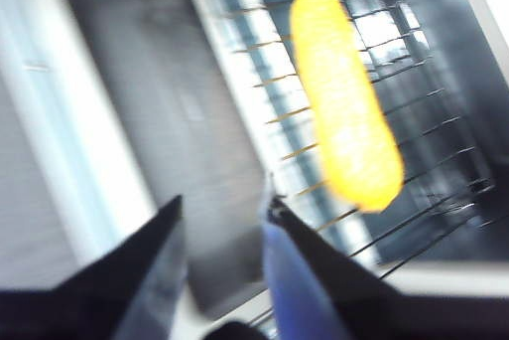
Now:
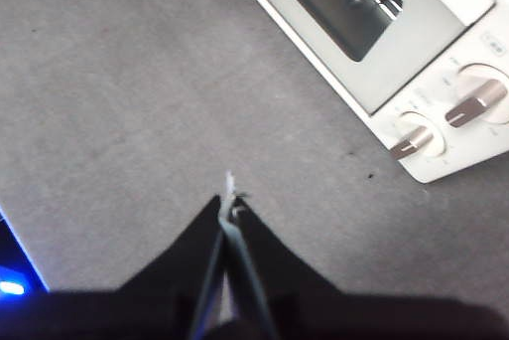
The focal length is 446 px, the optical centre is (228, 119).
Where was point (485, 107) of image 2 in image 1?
out of view
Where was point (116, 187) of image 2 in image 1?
hidden
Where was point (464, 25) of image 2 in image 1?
out of view
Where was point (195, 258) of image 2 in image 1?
on the gripper
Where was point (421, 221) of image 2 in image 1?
out of view
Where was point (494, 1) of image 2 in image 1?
out of view
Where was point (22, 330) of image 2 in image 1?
on the gripper
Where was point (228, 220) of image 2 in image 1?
on the gripper
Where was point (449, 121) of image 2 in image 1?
out of view
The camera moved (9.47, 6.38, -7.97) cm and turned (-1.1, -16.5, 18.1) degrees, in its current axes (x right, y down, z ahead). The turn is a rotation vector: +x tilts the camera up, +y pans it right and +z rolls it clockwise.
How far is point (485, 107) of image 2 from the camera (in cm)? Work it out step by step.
Match in image 1: out of view, so can't triangulate
Depth: about 22.4 cm
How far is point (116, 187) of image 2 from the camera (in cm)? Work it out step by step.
Match in image 1: hidden, so can't triangulate
Depth: about 35.5 cm
